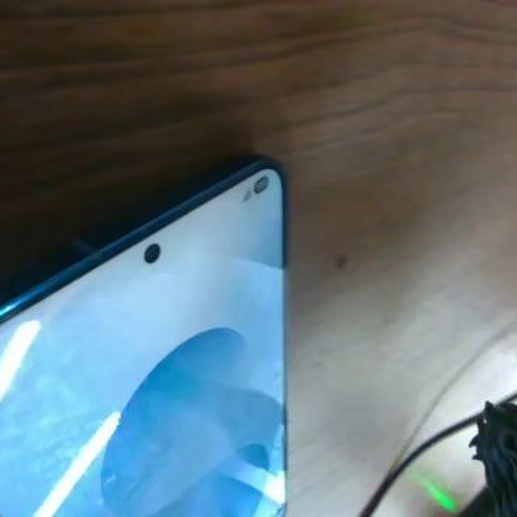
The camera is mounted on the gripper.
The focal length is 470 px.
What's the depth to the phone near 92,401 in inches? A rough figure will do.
About 4 inches.
